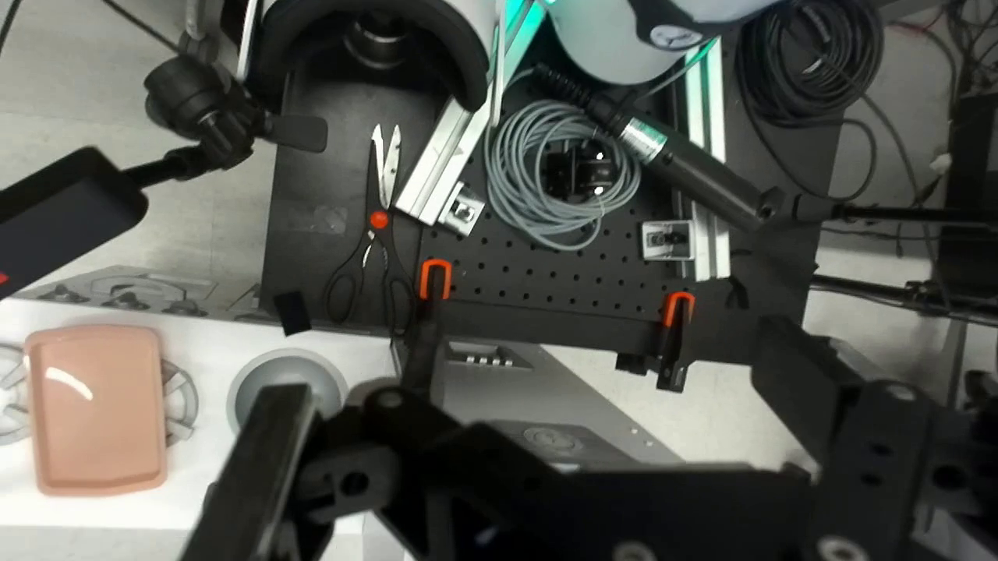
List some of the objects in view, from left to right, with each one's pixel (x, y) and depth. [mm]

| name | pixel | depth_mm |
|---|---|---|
| pink plastic tray | [97, 406] | 735 |
| gray bowl | [330, 389] | 825 |
| black scissors | [344, 291] | 564 |
| gray cable coil | [514, 152] | 551 |
| black cylindrical tool | [681, 164] | 531 |
| black cable coil | [799, 64] | 628 |

